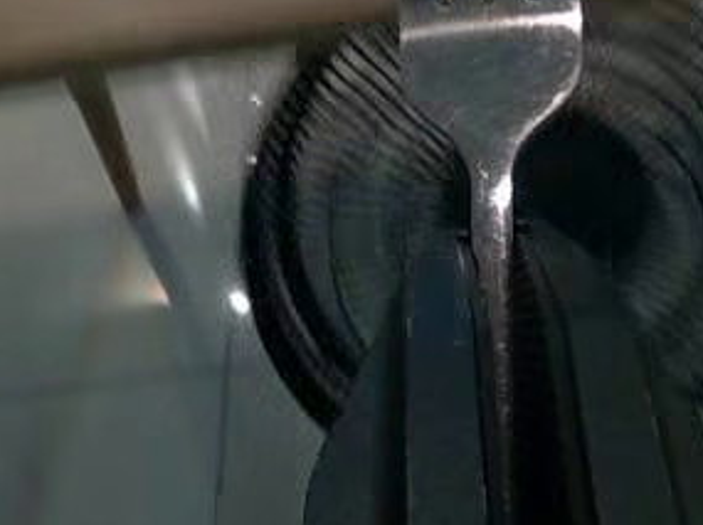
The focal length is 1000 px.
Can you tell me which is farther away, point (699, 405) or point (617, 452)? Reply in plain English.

Of the two, point (699, 405) and point (617, 452), the farther is point (699, 405).

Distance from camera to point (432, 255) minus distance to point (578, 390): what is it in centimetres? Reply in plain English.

Compared with point (578, 390), point (432, 255) is farther from the lens by 2.2 centimetres.

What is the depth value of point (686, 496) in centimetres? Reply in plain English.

The camera is separated from point (686, 496) by 7.3 centimetres.

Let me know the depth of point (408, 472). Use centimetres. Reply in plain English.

The distance between the lens and point (408, 472) is 7.5 centimetres.

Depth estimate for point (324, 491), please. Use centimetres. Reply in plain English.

The camera is separated from point (324, 491) by 8.4 centimetres.

